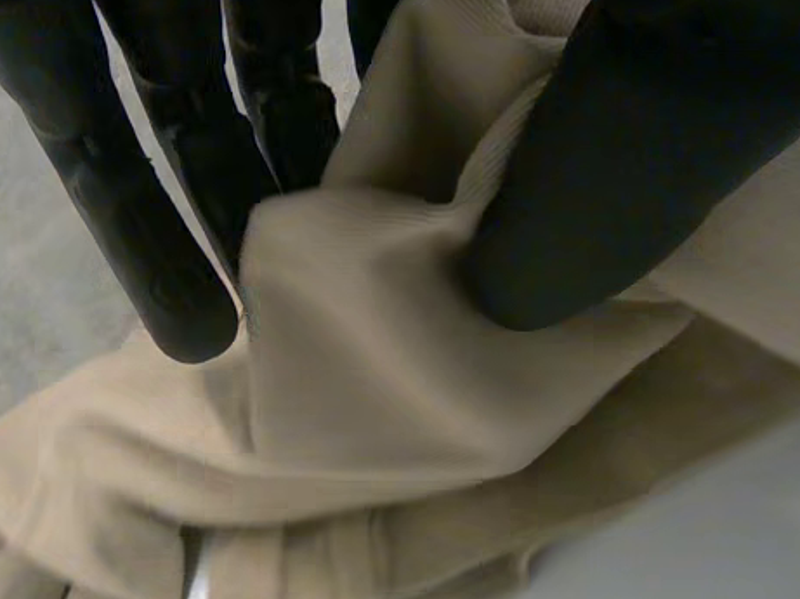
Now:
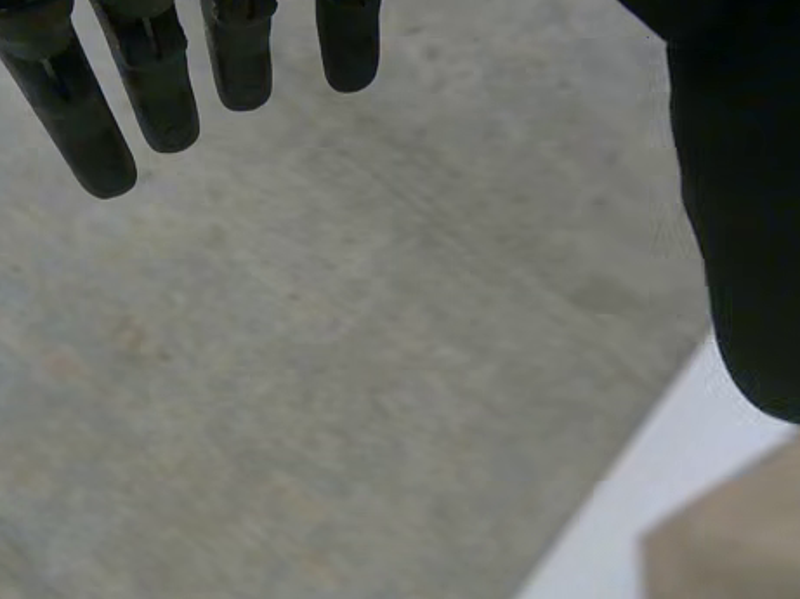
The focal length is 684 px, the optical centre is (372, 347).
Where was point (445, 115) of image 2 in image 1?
out of view
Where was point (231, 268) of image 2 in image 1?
out of view
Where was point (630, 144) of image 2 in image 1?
out of view
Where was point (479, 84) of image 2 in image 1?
out of view
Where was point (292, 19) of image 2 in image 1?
out of view
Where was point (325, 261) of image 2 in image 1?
out of view
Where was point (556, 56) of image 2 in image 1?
out of view
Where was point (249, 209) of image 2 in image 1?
out of view
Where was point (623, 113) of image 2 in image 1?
out of view
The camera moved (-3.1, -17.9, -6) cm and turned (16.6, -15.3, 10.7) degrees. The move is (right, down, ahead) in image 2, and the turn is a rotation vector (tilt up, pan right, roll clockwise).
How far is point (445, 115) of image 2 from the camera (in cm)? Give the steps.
Same point in image 1: out of view, so can't triangulate
Depth ~ 60.6 cm
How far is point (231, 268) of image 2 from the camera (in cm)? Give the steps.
Same point in image 1: out of view, so can't triangulate
Depth ~ 59.5 cm
